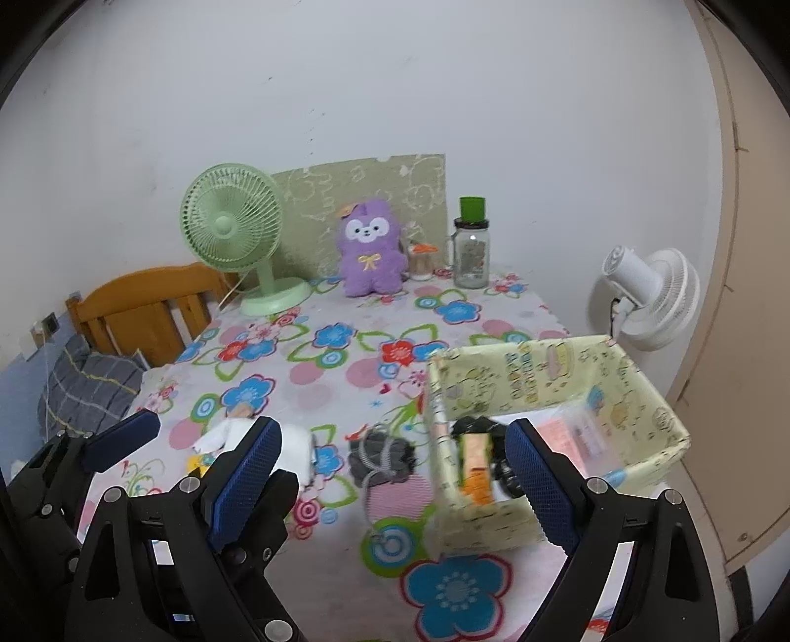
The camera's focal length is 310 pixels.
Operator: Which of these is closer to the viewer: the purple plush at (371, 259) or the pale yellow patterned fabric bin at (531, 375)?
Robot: pale yellow patterned fabric bin
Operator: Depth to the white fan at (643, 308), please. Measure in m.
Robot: 0.568
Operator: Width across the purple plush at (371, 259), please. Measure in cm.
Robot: 12.6
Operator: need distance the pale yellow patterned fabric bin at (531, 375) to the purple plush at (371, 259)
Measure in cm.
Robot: 41.6
